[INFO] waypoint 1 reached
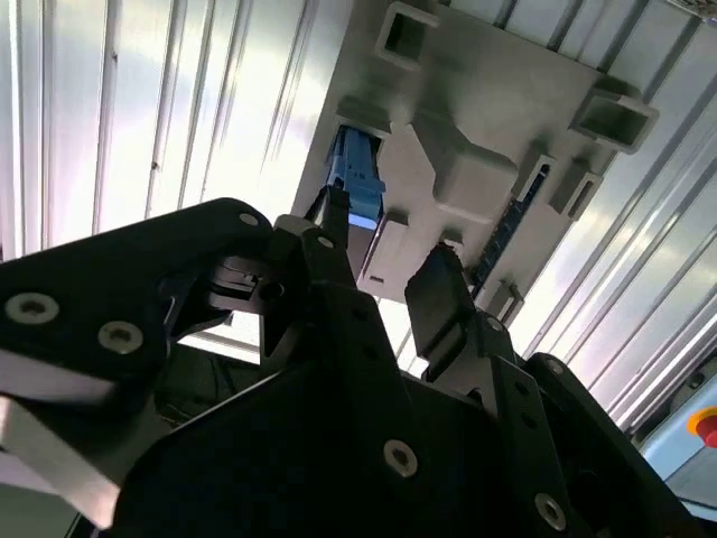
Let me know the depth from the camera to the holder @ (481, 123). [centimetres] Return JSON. {"value_cm": 31.3}
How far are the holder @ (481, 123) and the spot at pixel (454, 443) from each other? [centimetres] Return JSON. {"value_cm": 27.7}
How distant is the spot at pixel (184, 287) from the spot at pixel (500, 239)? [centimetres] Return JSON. {"value_cm": 29.1}
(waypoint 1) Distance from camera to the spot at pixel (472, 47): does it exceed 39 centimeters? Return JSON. {"value": false}
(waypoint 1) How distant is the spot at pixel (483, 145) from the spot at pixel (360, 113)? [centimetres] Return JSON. {"value_cm": 9.2}
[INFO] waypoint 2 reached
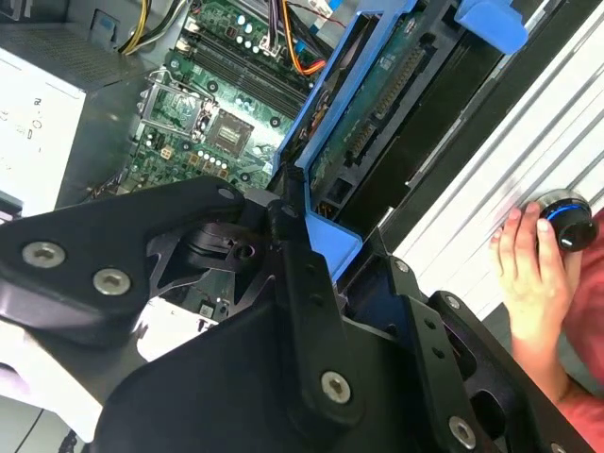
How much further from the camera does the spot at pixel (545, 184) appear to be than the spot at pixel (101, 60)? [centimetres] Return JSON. {"value_cm": 13.4}
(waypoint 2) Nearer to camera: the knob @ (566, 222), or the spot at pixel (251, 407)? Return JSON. {"value": "spot at pixel (251, 407)"}
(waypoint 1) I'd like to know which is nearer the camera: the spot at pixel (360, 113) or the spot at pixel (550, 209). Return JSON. {"value": "spot at pixel (360, 113)"}
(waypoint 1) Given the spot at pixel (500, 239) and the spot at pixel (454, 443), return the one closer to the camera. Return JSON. {"value": "spot at pixel (454, 443)"}
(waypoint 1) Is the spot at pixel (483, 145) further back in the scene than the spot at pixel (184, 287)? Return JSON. {"value": true}
